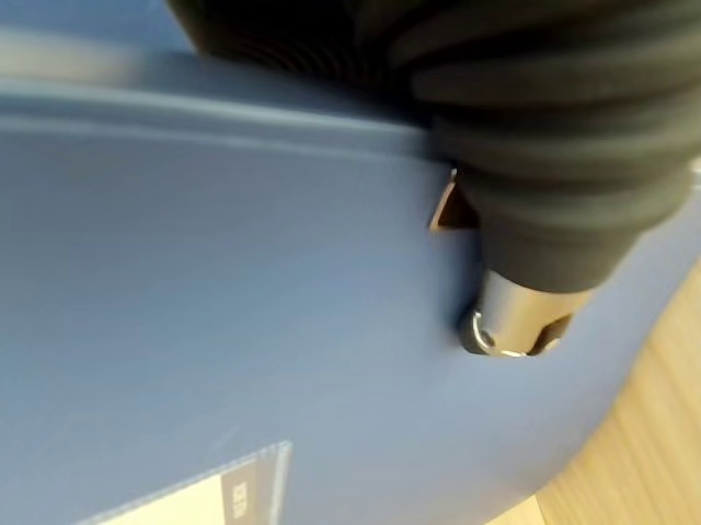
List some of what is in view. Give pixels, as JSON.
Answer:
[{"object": "pale label", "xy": [208, 492]}]

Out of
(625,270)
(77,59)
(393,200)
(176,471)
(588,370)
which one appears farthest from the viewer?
(588,370)

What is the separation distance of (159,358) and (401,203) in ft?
0.183

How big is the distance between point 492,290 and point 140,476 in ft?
0.316

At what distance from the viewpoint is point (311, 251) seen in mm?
66

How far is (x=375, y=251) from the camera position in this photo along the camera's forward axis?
7.2 cm

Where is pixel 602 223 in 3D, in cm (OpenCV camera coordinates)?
(4.2, -1.0, 5.7)

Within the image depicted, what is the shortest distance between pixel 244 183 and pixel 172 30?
0.148 metres

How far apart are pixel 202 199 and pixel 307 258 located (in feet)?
0.070

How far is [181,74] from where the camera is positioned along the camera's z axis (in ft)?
0.166

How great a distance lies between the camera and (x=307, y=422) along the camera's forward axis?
0.097 metres

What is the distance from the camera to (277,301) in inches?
2.75

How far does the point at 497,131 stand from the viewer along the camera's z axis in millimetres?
55

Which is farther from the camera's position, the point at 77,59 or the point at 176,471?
the point at 176,471

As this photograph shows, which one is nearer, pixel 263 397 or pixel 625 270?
pixel 263 397

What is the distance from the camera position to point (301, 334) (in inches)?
3.04

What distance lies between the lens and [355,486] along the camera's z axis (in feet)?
0.476

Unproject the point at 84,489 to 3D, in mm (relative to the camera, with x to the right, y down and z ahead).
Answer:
(-62, 47, 77)
